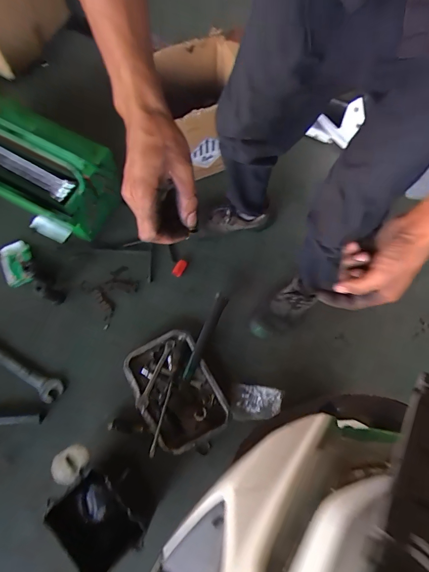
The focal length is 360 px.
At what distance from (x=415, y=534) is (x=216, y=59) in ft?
3.696

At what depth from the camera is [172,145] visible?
0.352 metres

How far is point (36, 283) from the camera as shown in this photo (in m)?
1.027

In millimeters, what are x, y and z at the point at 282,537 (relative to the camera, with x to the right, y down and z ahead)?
(62, 229, 327)

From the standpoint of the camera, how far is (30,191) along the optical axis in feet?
3.778

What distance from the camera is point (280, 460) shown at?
418 mm

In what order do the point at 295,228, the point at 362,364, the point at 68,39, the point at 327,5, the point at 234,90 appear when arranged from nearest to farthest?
1. the point at 327,5
2. the point at 234,90
3. the point at 362,364
4. the point at 295,228
5. the point at 68,39

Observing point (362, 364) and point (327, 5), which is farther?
point (362, 364)

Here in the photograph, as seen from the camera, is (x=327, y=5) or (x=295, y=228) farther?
(x=295, y=228)

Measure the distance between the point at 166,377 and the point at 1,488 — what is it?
0.458 meters

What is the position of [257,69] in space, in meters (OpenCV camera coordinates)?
(0.069, -0.352, 0.584)

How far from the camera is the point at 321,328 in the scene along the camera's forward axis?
107.0cm

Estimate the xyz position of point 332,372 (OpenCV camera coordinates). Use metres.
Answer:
(0.338, 0.247, 1.028)

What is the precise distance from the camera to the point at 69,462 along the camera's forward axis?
0.828 metres

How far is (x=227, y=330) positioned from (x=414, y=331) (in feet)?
1.829

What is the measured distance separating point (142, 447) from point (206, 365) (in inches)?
10.50

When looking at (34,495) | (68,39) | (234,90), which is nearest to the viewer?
(234,90)

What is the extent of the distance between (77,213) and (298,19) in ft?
2.297

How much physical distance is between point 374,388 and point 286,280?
39.9 centimetres

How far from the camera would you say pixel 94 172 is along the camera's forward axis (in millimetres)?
955

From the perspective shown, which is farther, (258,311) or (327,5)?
(258,311)

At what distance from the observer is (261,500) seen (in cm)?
37.4

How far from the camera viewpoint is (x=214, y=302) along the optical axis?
3.378 feet
